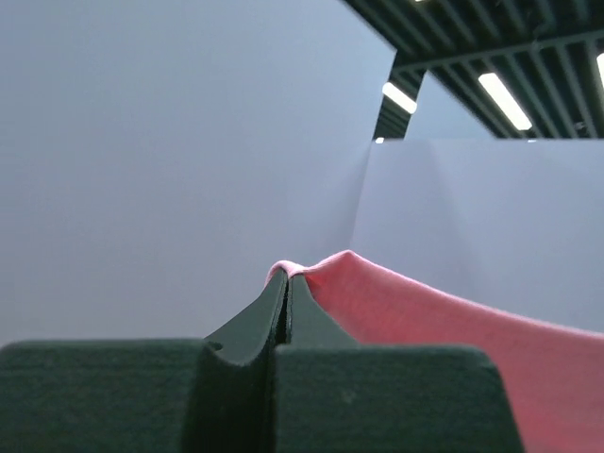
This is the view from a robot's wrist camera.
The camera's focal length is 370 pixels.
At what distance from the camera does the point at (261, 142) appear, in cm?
81

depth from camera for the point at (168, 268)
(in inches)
28

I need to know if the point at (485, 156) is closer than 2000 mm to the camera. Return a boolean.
True

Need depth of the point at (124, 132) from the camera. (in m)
0.60

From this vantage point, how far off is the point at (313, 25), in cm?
85

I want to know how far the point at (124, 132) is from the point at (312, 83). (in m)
0.47

